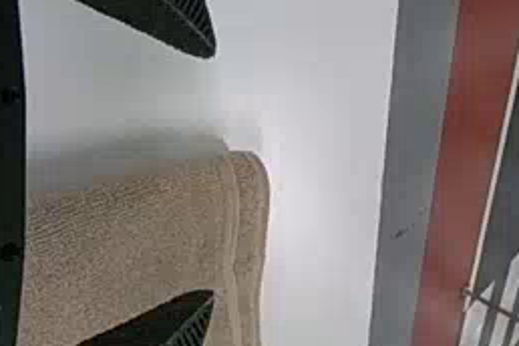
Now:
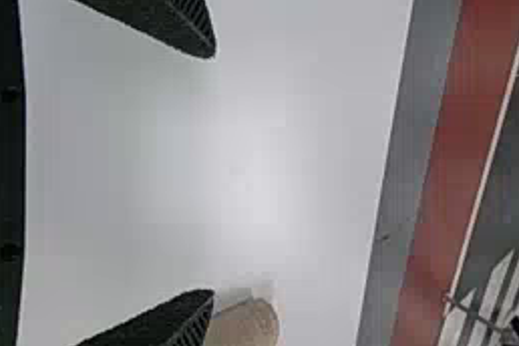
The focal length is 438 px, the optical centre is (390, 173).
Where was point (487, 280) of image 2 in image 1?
[507, 272]
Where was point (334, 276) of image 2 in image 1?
[336, 263]
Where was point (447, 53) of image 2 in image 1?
[450, 42]
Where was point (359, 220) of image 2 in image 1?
[358, 202]
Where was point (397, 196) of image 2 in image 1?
[408, 190]
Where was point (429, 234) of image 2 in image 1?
[443, 228]
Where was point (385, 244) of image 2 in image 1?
[400, 239]
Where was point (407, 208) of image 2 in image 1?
[419, 202]
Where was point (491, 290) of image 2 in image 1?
[511, 282]
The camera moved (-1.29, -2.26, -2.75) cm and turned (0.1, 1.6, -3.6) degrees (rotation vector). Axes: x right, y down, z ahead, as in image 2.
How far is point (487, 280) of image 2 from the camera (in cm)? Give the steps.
Match in image 1: (507, 272)
Lens distortion: small
Without the rotation = (507, 272) rotated by (-0.1, -1.6, 3.6) degrees = (488, 279)
Parallax in x = 488 - 487 = 1 px, too small to triangulate
Depth by eye: about 460.7 cm
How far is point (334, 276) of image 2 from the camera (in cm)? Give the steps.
Match in image 1: (336, 263)
Lens distortion: small
Without the rotation = (336, 263) rotated by (-0.1, -1.6, 3.6) degrees = (318, 260)
Parallax in x = 318 - 334 = -16 px
Pixels from centre = 318 - 390 = -72 px
Depth = (focal length * move right - pixels from centre * move ahead) / parallax = (438 * (-1.29) - (-72) * (-2.75)) / (-16) = (-565.02 - 198) / (-16) = -763.02 / (-16) = 47.7 cm
